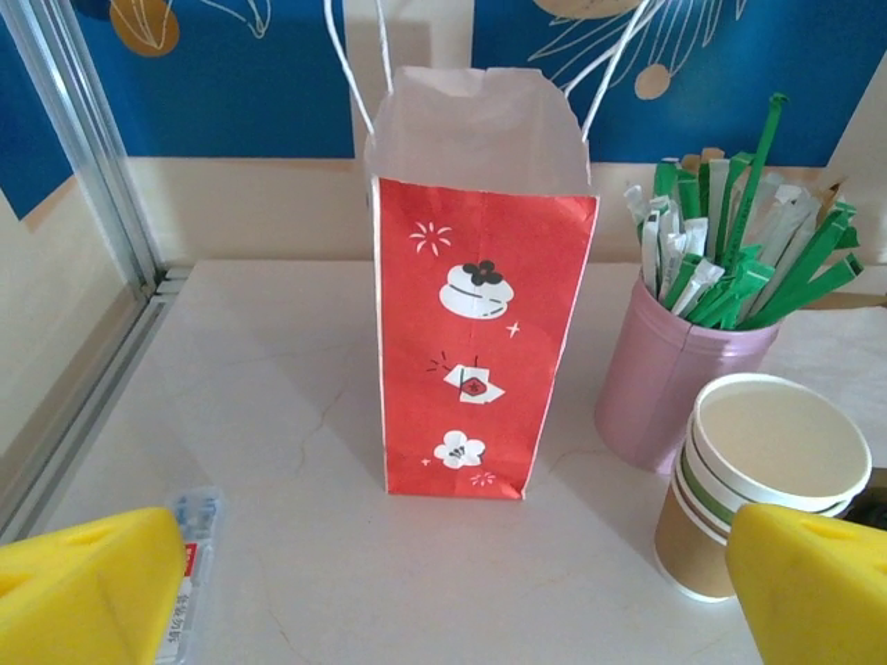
[INFO] the cup at [667, 356] approach-axis distance ahead of gripper: 0.268 metres
[INFO] the cup at [667, 356] side relative to gripper (left/right): Right
